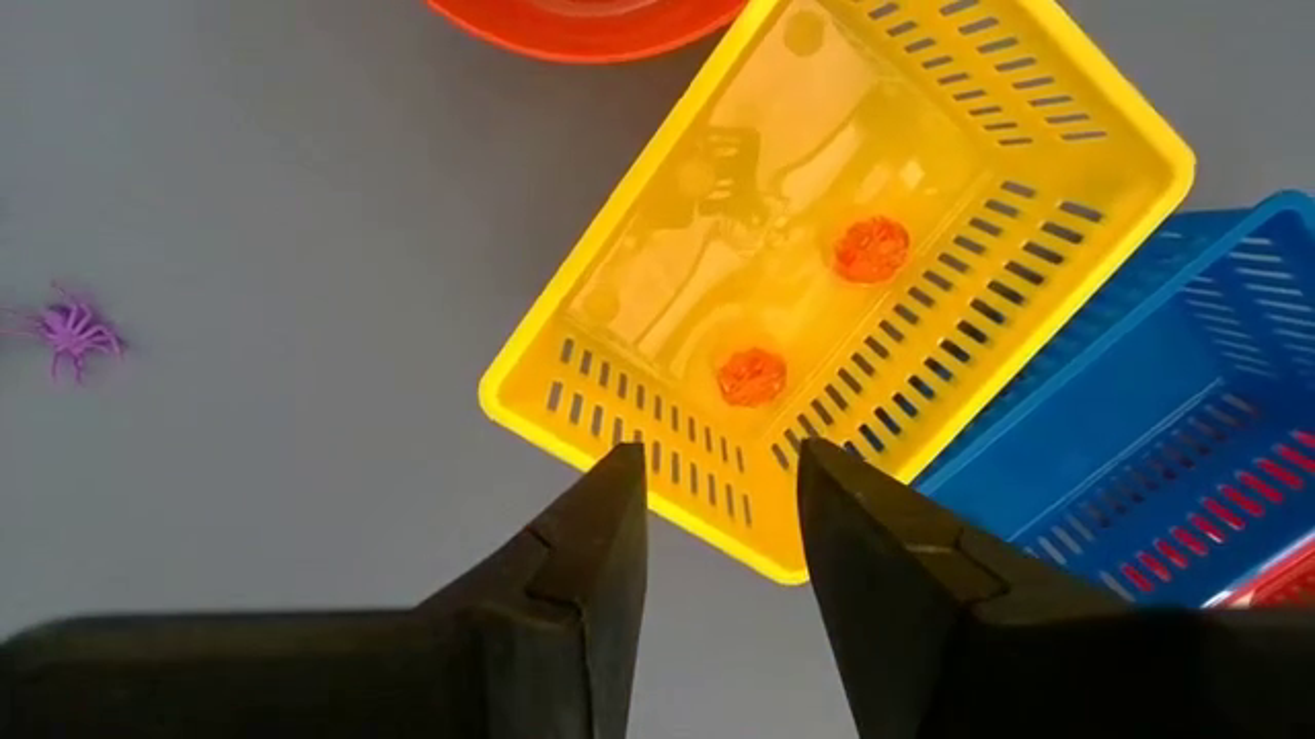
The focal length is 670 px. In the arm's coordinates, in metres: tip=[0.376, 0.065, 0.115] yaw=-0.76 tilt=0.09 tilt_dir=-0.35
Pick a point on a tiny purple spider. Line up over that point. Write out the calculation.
Tiny purple spider: at (66, 327)
Spot straight below the gripper: (656, 315)
Gap right in the image: about -0.183 m
Gap up in the image: about -0.001 m
Image right, in the arm's axes = (cos(yaw), sin(yaw)) = (cos(-0.76), sin(-0.76)) = (0.725, -0.689)
Image up, in the arm's axes = (-sin(yaw), cos(yaw)) = (0.689, 0.725)
Move = gap right * image right + gap up * image up = -0.183 * (0.725, -0.689) + (-0.001) * (0.689, 0.725) = (-0.133, 0.125) m
Goal = tip + move = (0.376, 0.065) + (-0.133, 0.125) = (0.243, 0.190) m
Distance to move = sqrt((-0.133)^2 + 0.125^2) = 0.183 m
Lined up already (within 0.02 m)? 0.183 >= 0.02, so no
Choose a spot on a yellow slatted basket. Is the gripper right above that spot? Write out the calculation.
Yellow slatted basket: at (792, 196)
Spot straight below the gripper: (656, 315)
Gap right in the image: about 0.042 m
Gap up in the image: about 0.037 m
Image right, in the arm's axes = (cos(yaw), sin(yaw)) = (cos(-0.76), sin(-0.76)) = (0.725, -0.689)
Image up, in the arm's axes = (-sin(yaw), cos(yaw)) = (0.689, 0.725)
Move = gap right * image right + gap up * image up = 0.042 * (0.725, -0.689) + 0.037 * (0.689, 0.725) = (0.056, -0.002) m
Goal = tip + move = (0.376, 0.065) + (0.056, -0.002) = (0.432, 0.063) m
Distance to move = sqrt(0.056^2 + (-0.002)^2) = 0.056 m
Lined up (within 0.02 m)? 0.056 >= 0.02, so no
